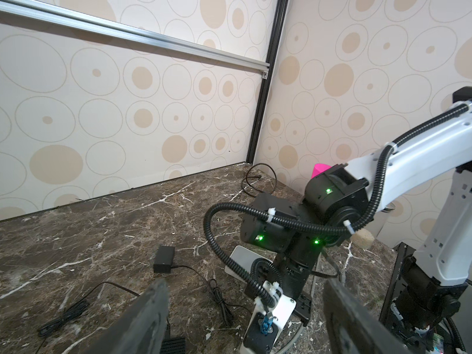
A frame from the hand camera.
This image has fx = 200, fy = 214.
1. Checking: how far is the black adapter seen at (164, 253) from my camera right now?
45.1 cm
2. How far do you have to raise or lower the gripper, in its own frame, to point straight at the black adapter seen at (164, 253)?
26.0 cm down
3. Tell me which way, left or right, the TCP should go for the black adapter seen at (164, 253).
left
